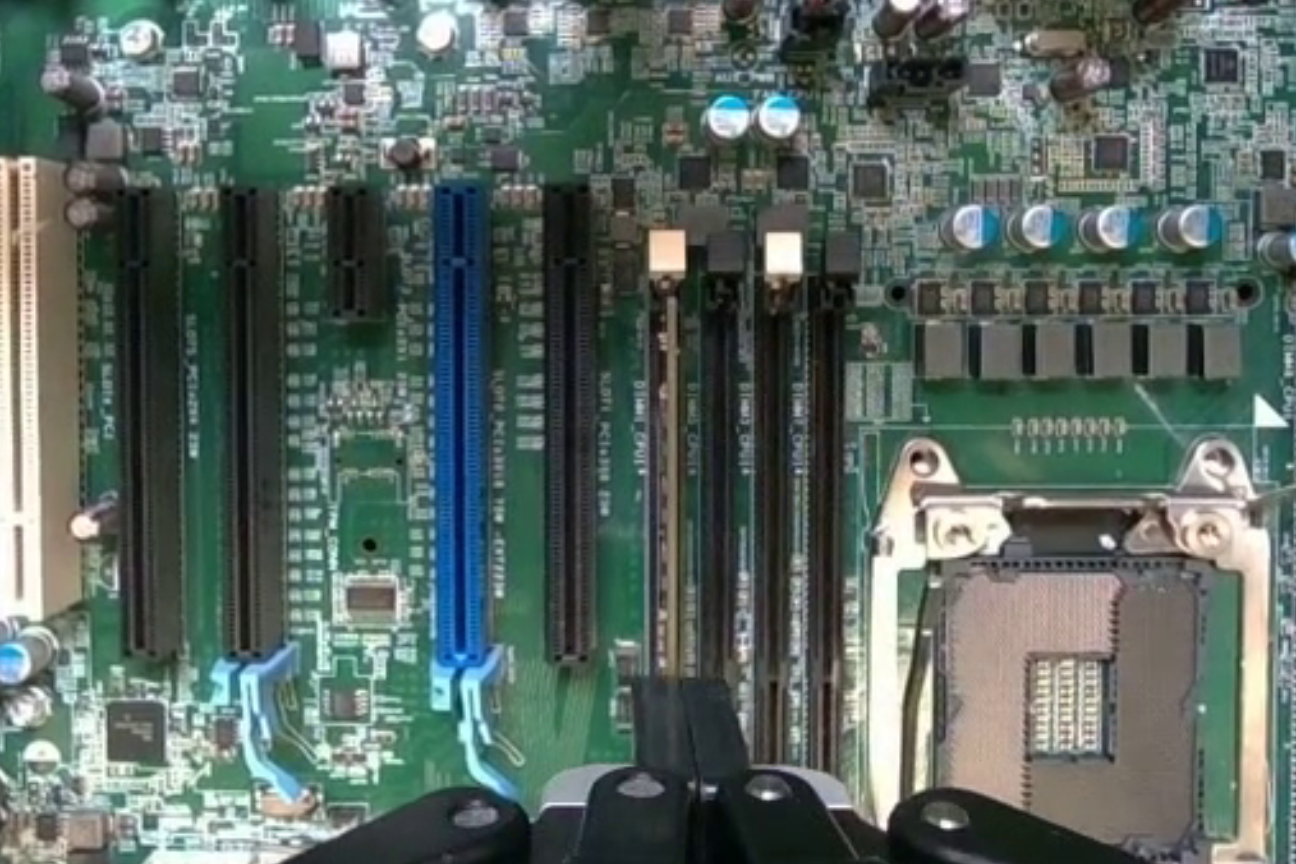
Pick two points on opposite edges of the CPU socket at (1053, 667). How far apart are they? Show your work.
True size ~ 7.6 cm
Edge pixels: (870, 667), (1269, 667)
Size in pixels = 1269 - 870 = 399 px
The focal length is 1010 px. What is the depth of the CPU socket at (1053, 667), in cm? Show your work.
Distance = focal length * true size / size in pixels = 1010 * 7.6 / 399 = 19.2 cm
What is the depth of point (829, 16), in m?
0.174
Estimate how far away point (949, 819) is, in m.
0.092
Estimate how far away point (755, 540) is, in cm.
19.3
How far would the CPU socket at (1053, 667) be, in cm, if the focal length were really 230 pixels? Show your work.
Distance = focal length * true size / size in pixels = 230 * 7.6 / 399 = 4.4 cm
